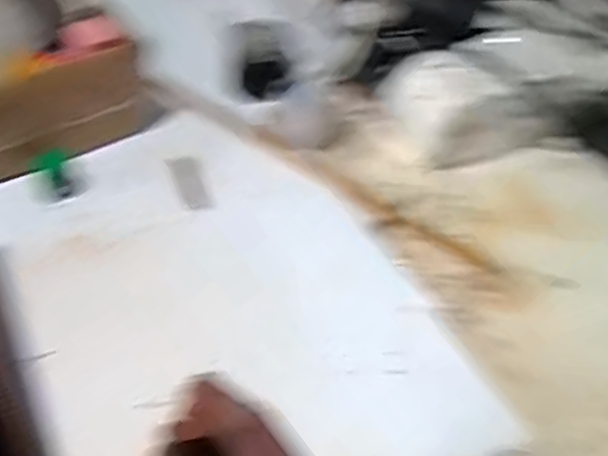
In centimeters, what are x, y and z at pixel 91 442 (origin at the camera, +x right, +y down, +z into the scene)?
(-20.7, 20.8, 68.3)

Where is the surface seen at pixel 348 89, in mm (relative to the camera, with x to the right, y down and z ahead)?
(53, -175, 958)

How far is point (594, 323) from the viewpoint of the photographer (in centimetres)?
77.2

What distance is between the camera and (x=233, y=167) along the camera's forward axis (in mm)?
902

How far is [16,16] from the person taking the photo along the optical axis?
0.91m

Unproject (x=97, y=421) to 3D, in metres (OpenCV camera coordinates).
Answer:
(-0.201, 0.188, 0.684)

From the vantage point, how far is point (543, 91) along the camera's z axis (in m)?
0.96

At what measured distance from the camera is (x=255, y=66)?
0.98 meters

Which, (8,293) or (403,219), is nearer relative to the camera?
(8,293)

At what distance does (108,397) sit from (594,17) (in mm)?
1084

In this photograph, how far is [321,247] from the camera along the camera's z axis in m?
0.82

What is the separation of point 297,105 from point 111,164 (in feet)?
0.84

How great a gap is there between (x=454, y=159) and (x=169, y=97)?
1.270 feet

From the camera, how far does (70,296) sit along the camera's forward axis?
0.73 metres

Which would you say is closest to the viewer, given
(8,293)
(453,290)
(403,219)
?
(8,293)

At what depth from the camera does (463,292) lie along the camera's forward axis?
79.8 cm

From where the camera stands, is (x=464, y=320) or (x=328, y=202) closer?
(x=464, y=320)

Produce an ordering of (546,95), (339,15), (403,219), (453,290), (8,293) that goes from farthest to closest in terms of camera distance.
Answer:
(339,15) → (546,95) → (403,219) → (453,290) → (8,293)

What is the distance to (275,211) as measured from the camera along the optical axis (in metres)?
0.84

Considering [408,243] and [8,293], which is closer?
[8,293]

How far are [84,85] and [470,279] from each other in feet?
1.59

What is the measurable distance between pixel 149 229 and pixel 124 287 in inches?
3.32

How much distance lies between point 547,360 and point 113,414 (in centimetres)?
42.9
